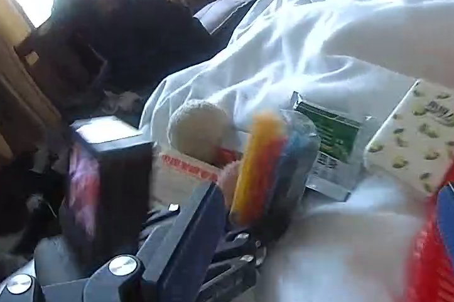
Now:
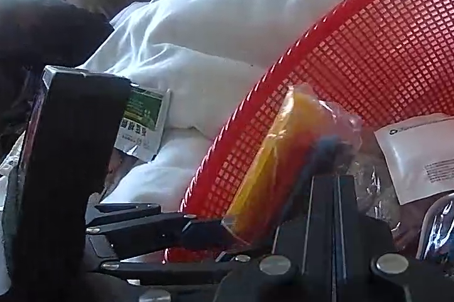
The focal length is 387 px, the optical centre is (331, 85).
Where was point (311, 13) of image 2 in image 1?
out of view
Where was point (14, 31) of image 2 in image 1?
[92, 17]
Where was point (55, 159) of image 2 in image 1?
moved
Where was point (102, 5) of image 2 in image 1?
out of view
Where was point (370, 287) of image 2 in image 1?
on the gripper
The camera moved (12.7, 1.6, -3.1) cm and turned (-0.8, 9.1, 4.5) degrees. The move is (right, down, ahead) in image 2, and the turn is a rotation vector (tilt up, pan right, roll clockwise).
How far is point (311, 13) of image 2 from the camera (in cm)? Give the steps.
Same point in image 1: out of view, so can't triangulate
Depth by eye ~ 35.6 cm
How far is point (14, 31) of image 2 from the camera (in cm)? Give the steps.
Same point in image 1: (92, 17)
Lens distortion: too large to triangulate
Depth by eye ~ 108.4 cm
